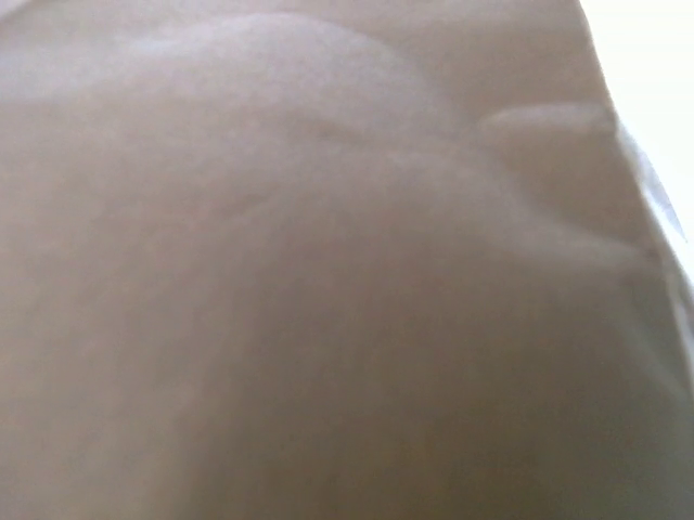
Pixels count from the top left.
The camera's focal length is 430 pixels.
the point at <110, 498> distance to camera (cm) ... 2.9
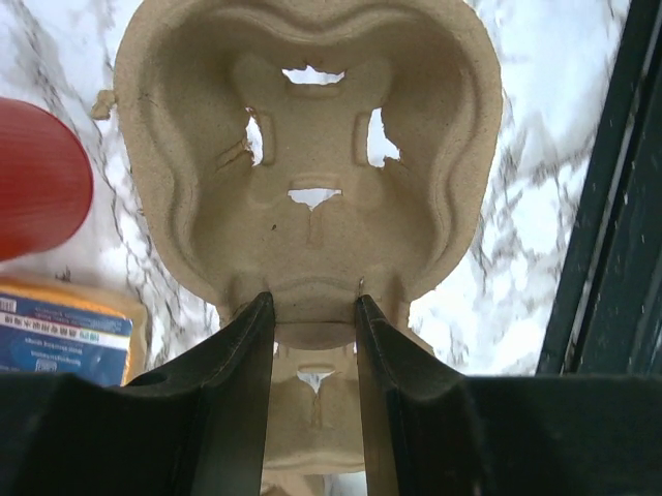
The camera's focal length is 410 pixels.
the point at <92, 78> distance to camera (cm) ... 27.1
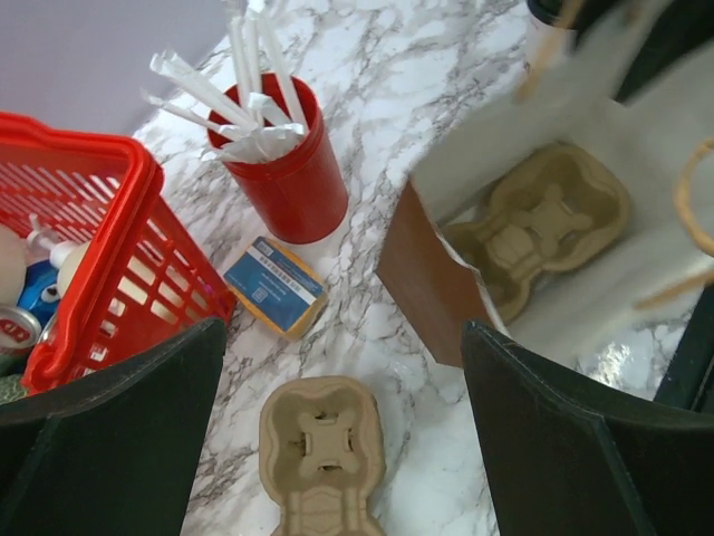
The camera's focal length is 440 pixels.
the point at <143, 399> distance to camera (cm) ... 9.4
